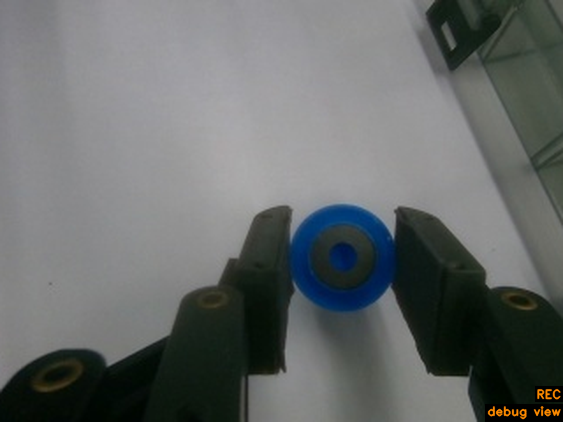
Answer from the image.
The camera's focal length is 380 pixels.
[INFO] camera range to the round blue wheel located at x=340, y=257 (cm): 8.8
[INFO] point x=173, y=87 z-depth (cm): 15.4
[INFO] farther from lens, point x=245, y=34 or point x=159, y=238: point x=245, y=34
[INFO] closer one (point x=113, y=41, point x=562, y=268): point x=562, y=268
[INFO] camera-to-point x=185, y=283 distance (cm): 13.2
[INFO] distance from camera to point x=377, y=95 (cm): 14.8
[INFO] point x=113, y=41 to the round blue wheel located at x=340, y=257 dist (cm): 13.7
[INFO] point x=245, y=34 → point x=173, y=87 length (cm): 3.8
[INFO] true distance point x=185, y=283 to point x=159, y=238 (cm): 1.9
